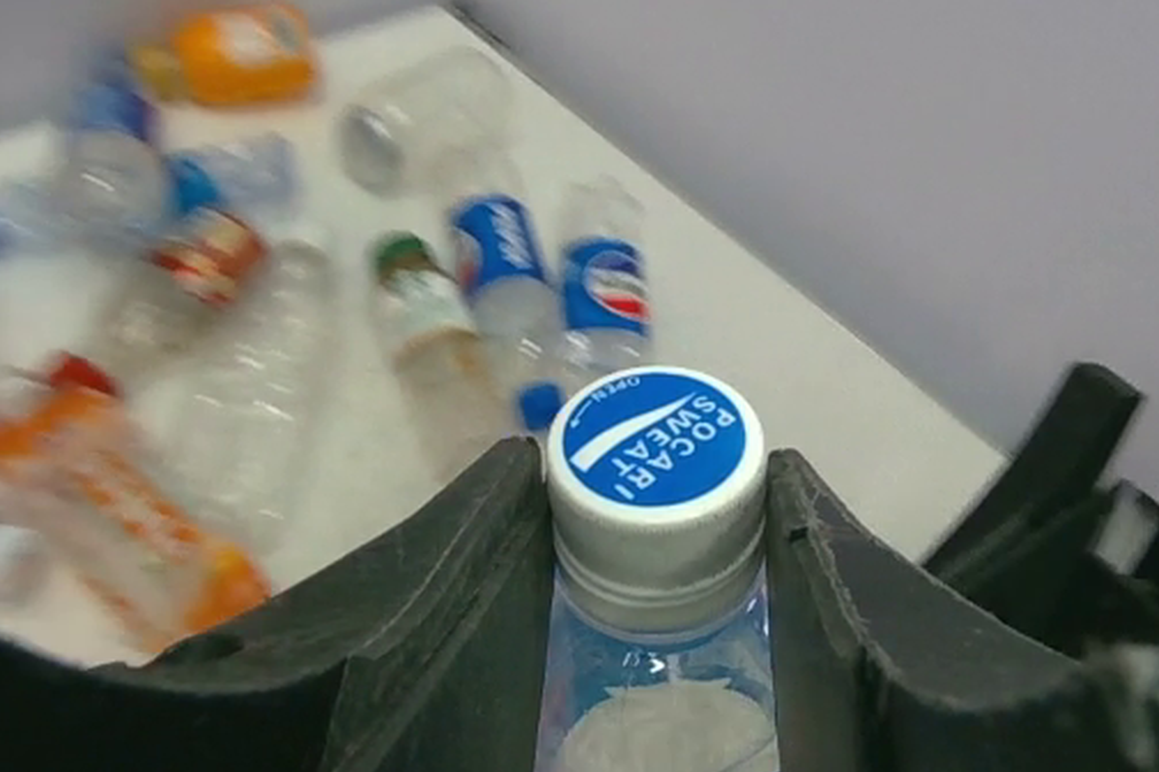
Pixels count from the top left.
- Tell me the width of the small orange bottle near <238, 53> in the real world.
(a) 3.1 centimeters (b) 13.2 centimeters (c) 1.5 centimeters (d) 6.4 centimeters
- d
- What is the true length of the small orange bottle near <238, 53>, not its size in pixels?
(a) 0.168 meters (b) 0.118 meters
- b
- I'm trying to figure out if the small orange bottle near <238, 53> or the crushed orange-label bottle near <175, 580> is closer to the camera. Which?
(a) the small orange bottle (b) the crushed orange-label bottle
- b
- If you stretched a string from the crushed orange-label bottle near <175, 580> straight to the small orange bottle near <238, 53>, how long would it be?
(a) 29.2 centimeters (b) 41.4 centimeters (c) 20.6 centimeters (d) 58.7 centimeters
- b
